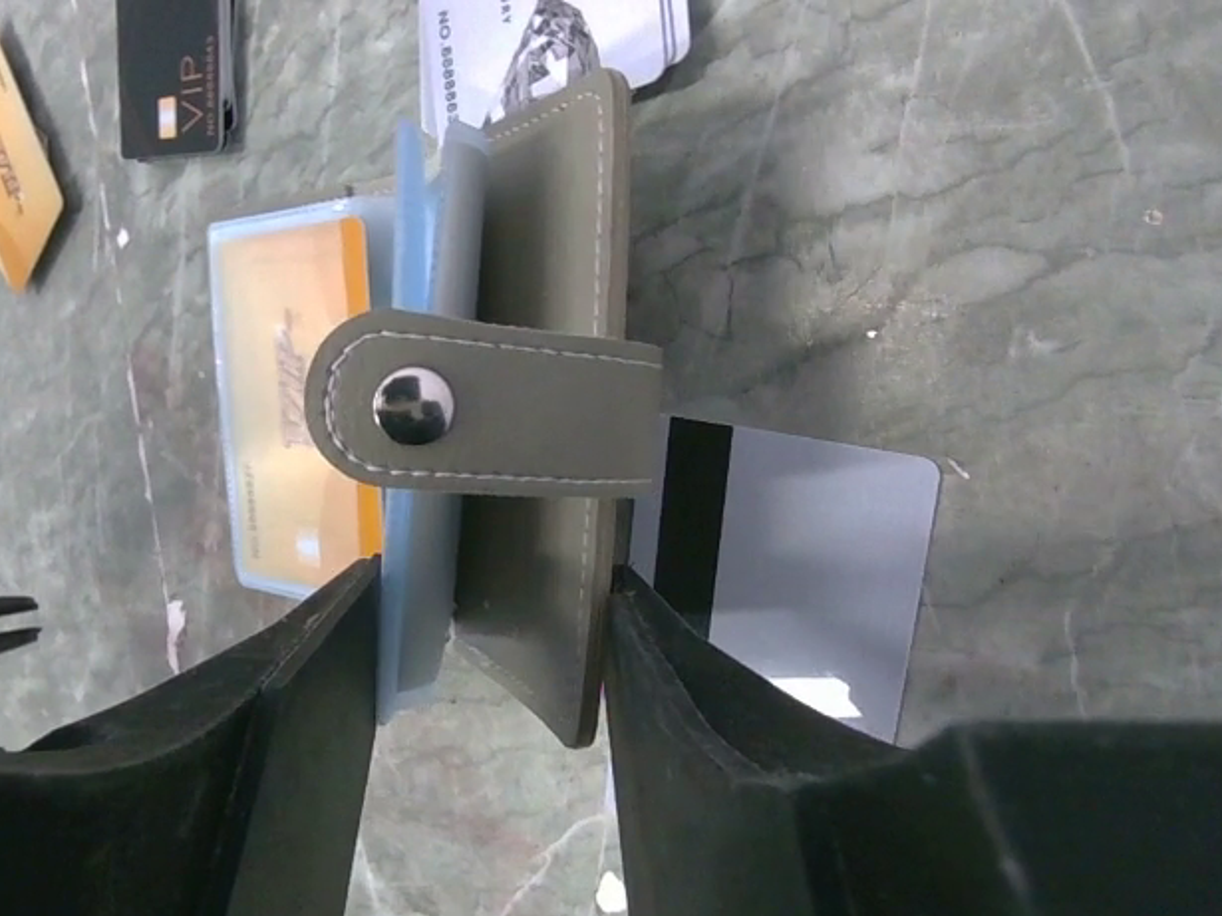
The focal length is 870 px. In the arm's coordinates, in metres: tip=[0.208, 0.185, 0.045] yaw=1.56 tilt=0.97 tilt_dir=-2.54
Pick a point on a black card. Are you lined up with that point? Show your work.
Black card: at (159, 74)
Spot straight below the gripper: (491, 581)
Error right in the image ≈ -0.146 m
Error up in the image ≈ 0.118 m
Image right, in the arm's axes = (cos(yaw), sin(yaw)) = (cos(1.56), sin(1.56)) = (0.011, 1.000)
Image up, in the arm's axes = (-sin(yaw), cos(yaw)) = (-1.000, 0.011)
Move = error right × image right + error up × image up = -0.146 × (0.011, 1.000) + 0.118 × (-1.000, 0.011) = (-0.120, -0.145) m
New position = tip + move = (0.208, 0.185) + (-0.120, -0.145) = (0.088, 0.040) m
Distance to move = √((-0.120)² + (-0.145)²) = 0.188 m
Lined up (within 0.02 m)? 0.188 ≥ 0.02, so no
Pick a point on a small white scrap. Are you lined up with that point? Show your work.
Small white scrap: at (171, 610)
Spot straight below the gripper: (491, 581)
Error right in the image ≈ -0.176 m
Error up in the image ≈ -0.046 m
Image right, in the arm's axes = (cos(yaw), sin(yaw)) = (cos(1.56), sin(1.56)) = (0.011, 1.000)
Image up, in the arm's axes = (-sin(yaw), cos(yaw)) = (-1.000, 0.011)
Move = error right × image right + error up × image up = -0.176 × (0.011, 1.000) + (-0.046) × (-1.000, 0.011) = (0.044, -0.177) m
New position = tip + move = (0.208, 0.185) + (0.044, -0.177) = (0.252, 0.008) m
Distance to move = √(0.044² + (-0.177)²) = 0.182 m
Lined up (within 0.02 m)? 0.182 ≥ 0.02, so no
